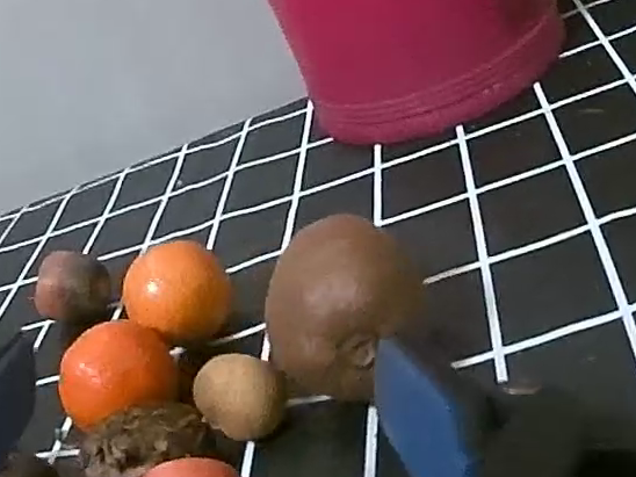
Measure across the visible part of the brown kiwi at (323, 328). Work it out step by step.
Real size ≈ 5.0 cm
Opposite edges: (293, 384), (380, 229)
Size in pixels = sqrt((380 - 293)^2 + (384 - 229)^2) = 178 px
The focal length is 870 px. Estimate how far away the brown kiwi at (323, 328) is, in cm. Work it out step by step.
Depth = focal length * real size / size in pixels = 870 * 5.0 / 178 = 24.4 cm
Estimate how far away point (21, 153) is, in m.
0.561
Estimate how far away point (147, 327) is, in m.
0.286
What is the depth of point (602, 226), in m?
0.257
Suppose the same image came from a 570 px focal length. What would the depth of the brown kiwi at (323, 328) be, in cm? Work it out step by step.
Depth = focal length * real size / size in pixels = 570 * 5.0 / 178 = 16.0 cm
